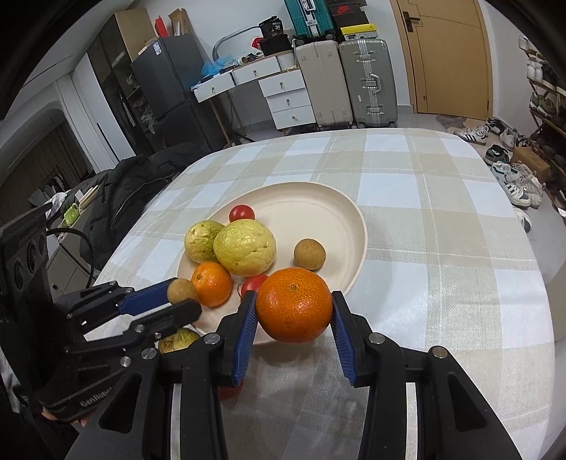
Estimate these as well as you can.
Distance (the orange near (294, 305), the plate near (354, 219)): 0.131 m
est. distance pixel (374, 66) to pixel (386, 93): 0.230 m
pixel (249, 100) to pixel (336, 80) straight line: 0.995 m
